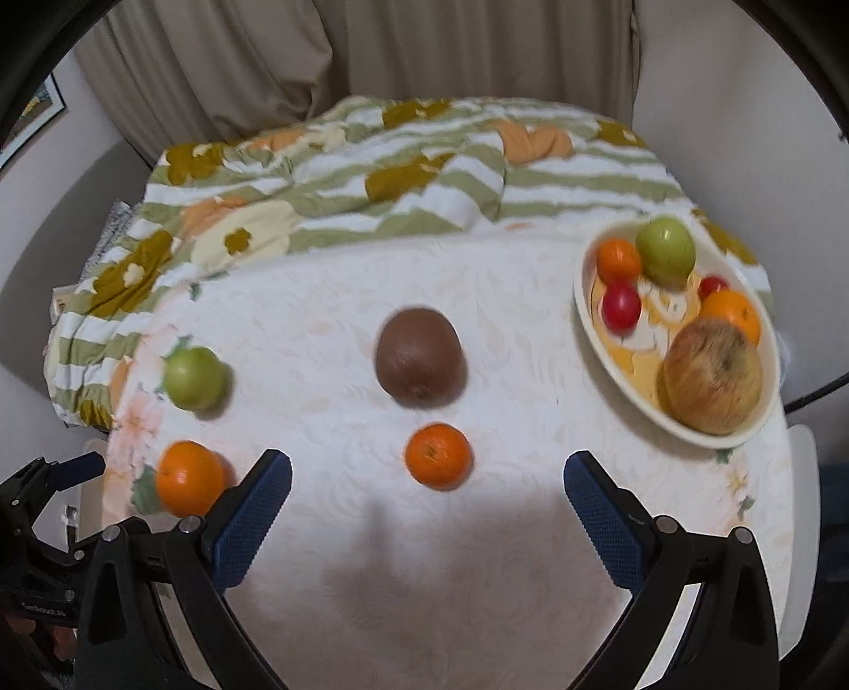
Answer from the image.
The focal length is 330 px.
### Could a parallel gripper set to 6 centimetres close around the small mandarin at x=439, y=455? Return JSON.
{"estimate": true}

